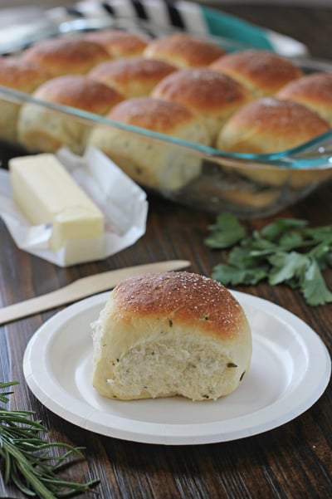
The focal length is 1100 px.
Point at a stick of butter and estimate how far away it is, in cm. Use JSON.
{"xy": [54, 199], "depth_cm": 75.3}
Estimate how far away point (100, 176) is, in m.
0.81
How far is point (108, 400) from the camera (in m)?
0.57
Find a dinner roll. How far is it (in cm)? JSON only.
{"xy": [170, 340], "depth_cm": 55.9}
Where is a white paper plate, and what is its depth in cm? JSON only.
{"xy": [180, 418], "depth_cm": 55.8}
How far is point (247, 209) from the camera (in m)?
0.79
